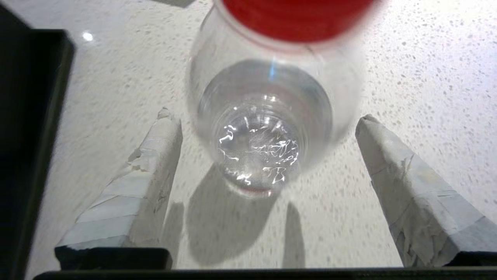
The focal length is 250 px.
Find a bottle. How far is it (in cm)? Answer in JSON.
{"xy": [258, 142], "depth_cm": 20.2}
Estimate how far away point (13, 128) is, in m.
0.21
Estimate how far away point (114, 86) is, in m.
0.23
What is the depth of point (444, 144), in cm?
22.6
